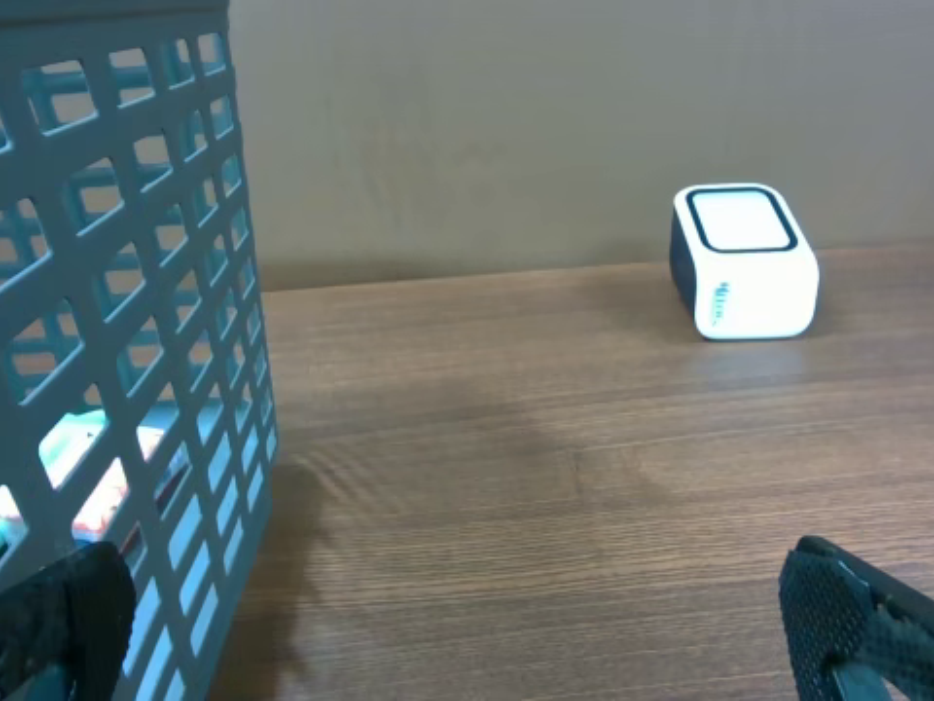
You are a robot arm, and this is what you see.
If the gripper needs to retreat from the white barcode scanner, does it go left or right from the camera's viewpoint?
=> left
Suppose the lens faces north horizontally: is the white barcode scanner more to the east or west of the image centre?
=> east
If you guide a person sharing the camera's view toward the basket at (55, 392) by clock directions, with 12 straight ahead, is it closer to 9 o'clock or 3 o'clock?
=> 9 o'clock
